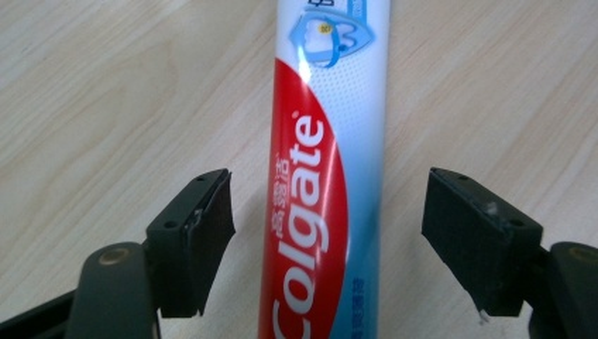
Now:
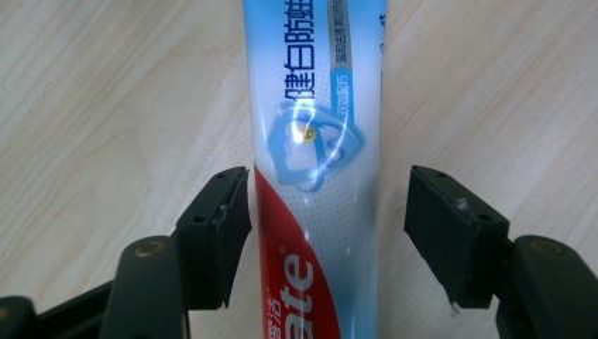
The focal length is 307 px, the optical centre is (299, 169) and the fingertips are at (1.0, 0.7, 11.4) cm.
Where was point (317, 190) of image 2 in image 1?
[331, 66]
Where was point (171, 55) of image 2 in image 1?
out of view
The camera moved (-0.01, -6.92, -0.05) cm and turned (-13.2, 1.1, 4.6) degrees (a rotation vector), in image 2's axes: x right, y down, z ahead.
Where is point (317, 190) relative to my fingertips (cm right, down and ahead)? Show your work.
Match in image 1: (331, 66)
Lens distortion: small
Corrected for the turn = (331, 66) rotated by (13.2, -1.1, -4.6) degrees = (316, -23)
Shift in y = -23 - 190 = -213 px
Pixels from centre = -23 - 169 = -192 px
Depth = (focal length * move down - pixels from centre * move ahead) / shift = (307 * (-6.92) - (-192) * (-0.05)) / (-213) = (-2124.44 - 9.6) / (-213) = -2134.04 / (-213) = 10.0 cm
Right of the camera = (x - centre x) * depth / focal length = (317 - 299) * 10.0 / 307 = 0.6 cm
Down from the camera = (y - centre y) * depth / focal length = (190 - 169) * 10.0 / 307 = 0.7 cm
From the fingertips = (right, down, depth) - fingertips = (0.6, 0.7, 10.0) - (1.0, 0.7, 11.4) = (-0.4, 0.0, -1.4) cm
Between the fingers? yes
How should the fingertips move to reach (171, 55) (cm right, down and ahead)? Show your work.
Match in image 1: out of view, so can't triangulate
Depth by eye ~ 12.7 cm
Right of the camera = (x - centre x) * depth / focal length = (171 - 299) * 12.7 / 307 = -5.3 cm
Down from the camera = (y - centre y) * depth / focal length = (55 - 169) * 12.7 / 307 = -4.7 cm
From the fingertips = (right, down, depth) - fingertips = (-5.3, -4.7, 12.7) - (1.0, 0.7, 11.4) = (-6.3, -5.4, 1.3) cm
Between the fingers? no
